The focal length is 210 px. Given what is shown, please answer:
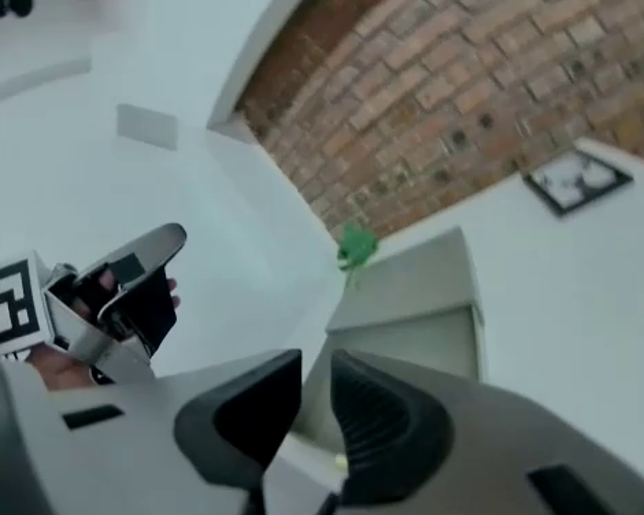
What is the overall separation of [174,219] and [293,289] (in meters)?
0.484

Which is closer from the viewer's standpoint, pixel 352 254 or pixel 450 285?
pixel 450 285

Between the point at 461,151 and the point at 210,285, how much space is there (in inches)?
31.23

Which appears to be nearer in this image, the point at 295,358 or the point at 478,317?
the point at 295,358

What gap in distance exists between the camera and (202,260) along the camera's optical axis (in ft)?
1.949

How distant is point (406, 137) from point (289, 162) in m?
0.392

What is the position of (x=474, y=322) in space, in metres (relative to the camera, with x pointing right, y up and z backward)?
(0.180, -0.078, -0.209)

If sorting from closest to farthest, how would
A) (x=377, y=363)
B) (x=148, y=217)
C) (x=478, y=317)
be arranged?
(x=377, y=363) → (x=478, y=317) → (x=148, y=217)

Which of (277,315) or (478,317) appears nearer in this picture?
(478,317)

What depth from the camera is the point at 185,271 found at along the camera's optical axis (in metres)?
0.551

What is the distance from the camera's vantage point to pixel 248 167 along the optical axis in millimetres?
637

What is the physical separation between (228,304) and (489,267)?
0.660 m

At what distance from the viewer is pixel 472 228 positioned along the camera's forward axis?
1.235 ft

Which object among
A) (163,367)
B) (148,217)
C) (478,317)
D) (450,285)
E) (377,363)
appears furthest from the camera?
(148,217)

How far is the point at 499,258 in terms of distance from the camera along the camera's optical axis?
267 mm

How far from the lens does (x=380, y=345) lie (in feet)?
0.972

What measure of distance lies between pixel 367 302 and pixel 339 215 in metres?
0.425

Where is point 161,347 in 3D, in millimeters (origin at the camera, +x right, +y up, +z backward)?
(-425, -245, -443)

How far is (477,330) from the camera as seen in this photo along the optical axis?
0.663ft

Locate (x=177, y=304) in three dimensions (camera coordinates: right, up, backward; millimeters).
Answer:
(-155, -53, -192)

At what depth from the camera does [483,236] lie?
33.2 centimetres

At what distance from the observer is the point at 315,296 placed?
0.648 m

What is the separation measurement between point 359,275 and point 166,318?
355 millimetres
